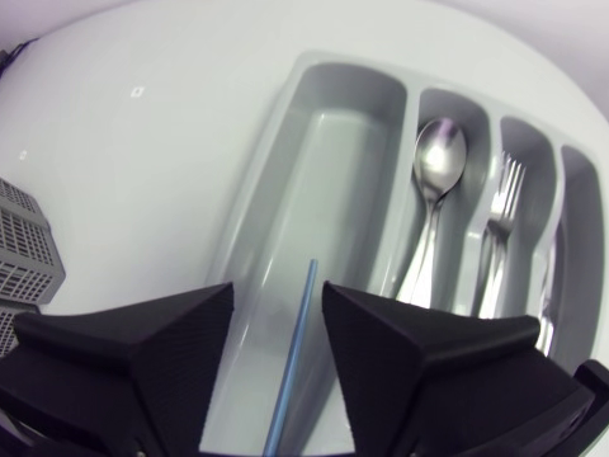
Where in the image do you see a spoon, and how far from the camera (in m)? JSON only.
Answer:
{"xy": [439, 152], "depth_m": 0.192}

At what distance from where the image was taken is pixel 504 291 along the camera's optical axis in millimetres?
178

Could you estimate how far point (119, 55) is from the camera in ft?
0.999

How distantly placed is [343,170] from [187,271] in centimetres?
14.2

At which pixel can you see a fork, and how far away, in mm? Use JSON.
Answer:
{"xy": [503, 203], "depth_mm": 191}

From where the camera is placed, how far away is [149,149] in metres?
0.242

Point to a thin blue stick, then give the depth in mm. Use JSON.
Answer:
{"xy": [300, 317], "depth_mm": 188}

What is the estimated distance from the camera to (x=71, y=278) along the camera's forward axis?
20.9 cm

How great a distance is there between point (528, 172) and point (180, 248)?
290 mm

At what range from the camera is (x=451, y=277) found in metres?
0.176

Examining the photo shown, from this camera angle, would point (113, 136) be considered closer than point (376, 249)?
No

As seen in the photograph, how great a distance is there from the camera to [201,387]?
8.6 cm

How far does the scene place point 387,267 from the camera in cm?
14.4

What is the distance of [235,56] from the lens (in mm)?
272

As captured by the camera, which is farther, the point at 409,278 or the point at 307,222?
the point at 307,222

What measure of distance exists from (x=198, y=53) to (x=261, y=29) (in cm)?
8.2

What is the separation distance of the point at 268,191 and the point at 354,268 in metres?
0.076

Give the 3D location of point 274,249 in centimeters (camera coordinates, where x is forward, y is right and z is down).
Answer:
(20.3, -2.1, 1.5)

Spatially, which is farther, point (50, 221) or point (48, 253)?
point (50, 221)

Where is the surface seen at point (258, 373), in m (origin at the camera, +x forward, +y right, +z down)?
(0.178, -0.030, 0.100)
